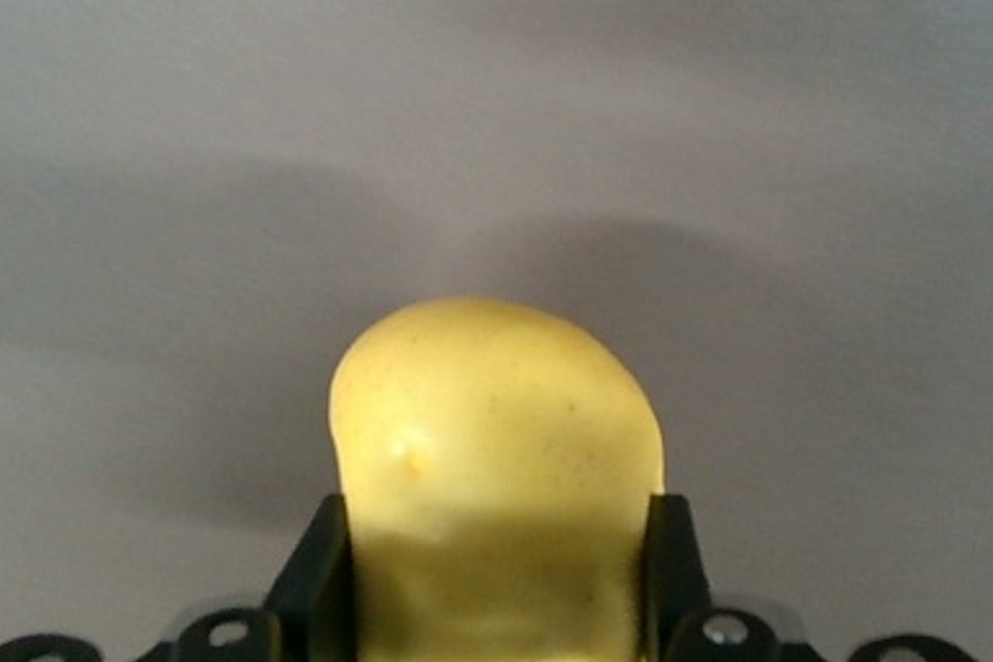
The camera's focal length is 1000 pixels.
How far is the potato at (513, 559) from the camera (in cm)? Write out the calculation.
Physical size ≈ 3.9 cm
Opposite edges: (355, 559), (637, 559)
Size in pixels = 637 − 355 = 282 px
Distance = focal length × physical size ÷ size in pixels = 1000 × 3.9 ÷ 282 = 13.8 cm
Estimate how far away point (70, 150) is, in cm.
20.5
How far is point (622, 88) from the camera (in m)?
0.204
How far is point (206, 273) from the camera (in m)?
0.214
